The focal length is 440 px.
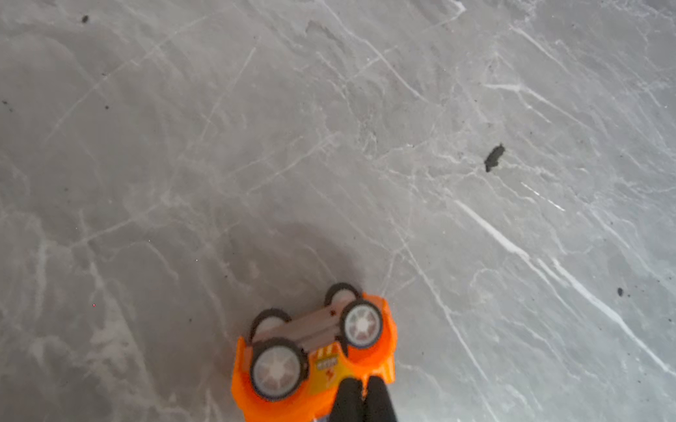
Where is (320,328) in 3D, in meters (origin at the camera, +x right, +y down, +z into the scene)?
(-0.004, 0.028, 0.122)

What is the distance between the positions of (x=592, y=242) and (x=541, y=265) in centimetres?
2.2

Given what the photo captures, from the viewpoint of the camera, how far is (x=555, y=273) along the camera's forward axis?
6.09 inches

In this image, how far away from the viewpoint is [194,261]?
0.137m

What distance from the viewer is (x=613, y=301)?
0.519 ft

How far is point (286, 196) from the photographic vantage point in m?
0.141

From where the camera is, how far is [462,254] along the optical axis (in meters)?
0.149

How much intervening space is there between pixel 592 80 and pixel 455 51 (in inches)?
2.23

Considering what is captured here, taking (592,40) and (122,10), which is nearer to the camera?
(122,10)

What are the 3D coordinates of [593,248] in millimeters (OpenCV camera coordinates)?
(94, 12, 157)

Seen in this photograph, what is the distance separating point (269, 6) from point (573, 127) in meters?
0.118

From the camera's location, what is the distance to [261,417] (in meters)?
0.113

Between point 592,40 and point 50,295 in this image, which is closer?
point 50,295

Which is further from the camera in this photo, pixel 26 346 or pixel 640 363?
pixel 640 363

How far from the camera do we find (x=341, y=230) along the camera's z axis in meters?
0.143

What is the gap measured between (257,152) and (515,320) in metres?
0.102

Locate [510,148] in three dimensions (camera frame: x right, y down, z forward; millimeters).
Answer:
(62, -22, 153)

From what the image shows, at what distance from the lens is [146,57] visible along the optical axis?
134 mm

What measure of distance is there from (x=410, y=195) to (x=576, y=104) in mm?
74

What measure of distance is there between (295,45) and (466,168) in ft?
0.231

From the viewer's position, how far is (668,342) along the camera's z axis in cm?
16.1
